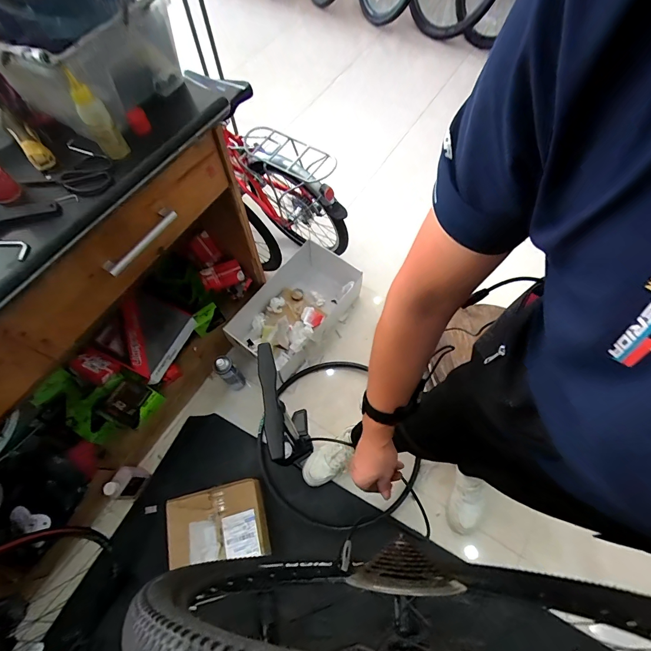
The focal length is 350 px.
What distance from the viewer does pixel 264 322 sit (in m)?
1.428

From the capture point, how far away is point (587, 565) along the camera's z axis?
108.6 cm

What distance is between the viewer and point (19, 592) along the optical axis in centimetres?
91.8

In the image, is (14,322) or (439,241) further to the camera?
(14,322)

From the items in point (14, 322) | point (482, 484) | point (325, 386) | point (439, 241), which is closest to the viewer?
point (439, 241)

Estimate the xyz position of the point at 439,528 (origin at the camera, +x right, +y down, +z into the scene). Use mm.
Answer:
(381, 675, 1170)

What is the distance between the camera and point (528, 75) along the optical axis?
7.28 inches

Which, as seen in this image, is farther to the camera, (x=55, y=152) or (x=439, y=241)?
(x=55, y=152)

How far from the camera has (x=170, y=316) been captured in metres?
1.240

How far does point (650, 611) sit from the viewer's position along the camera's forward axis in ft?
1.403

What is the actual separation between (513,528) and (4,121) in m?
1.700

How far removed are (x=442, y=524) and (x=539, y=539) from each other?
0.327 meters

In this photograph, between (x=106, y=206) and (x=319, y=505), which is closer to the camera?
(x=106, y=206)

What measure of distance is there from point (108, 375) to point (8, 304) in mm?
584

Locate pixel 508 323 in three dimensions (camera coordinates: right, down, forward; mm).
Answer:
(226, -3, 433)

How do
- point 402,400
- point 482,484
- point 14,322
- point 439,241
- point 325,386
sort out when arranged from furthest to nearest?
point 325,386, point 482,484, point 14,322, point 402,400, point 439,241

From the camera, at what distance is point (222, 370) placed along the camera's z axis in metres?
1.154

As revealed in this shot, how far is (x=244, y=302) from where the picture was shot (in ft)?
4.418

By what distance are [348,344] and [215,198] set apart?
0.741 m

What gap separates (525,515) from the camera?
4.017 ft

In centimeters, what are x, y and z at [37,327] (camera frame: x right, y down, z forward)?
(-52.3, 0.4, 63.7)

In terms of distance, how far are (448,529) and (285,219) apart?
4.199ft

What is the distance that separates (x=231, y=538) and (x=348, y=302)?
37.39 inches
